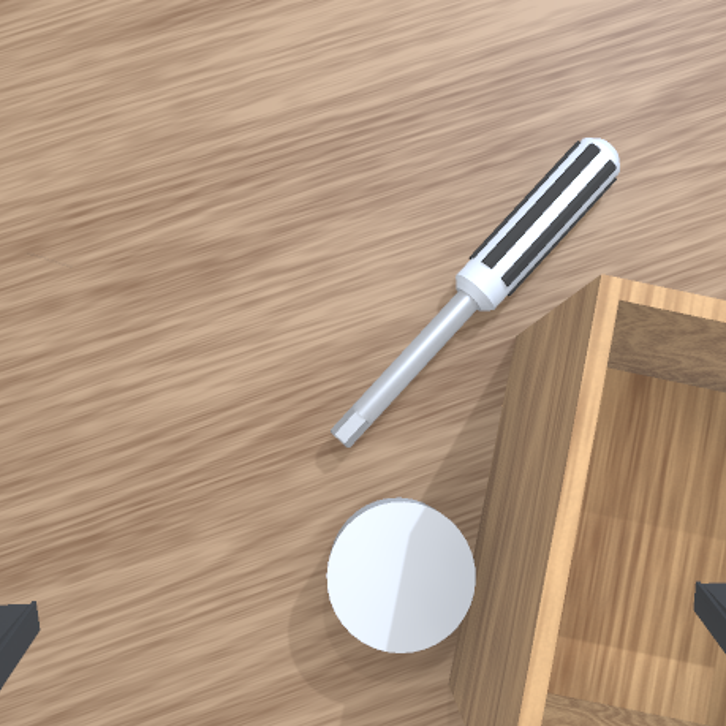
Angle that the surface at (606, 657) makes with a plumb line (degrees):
90 deg
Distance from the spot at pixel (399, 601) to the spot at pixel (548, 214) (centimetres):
12.6 cm
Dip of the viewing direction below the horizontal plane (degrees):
84 deg
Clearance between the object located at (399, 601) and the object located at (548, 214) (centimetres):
1.9 cm
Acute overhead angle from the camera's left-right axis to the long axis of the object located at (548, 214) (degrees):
47 deg
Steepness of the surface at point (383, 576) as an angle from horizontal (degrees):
0 deg
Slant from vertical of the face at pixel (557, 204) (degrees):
83 deg
